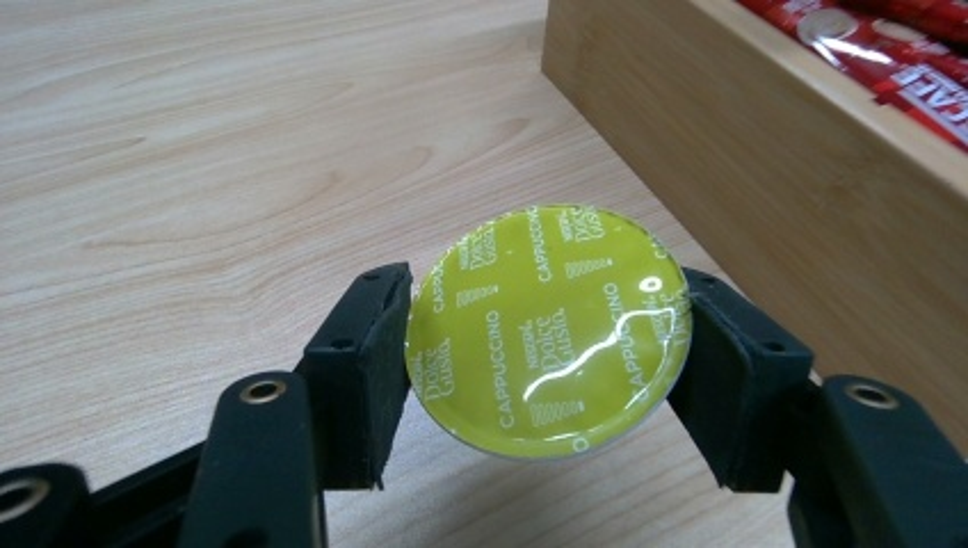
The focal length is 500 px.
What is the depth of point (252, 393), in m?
0.067
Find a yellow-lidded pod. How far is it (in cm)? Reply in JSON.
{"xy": [549, 332], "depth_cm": 7.6}
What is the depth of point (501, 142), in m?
0.230
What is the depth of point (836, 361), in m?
0.157
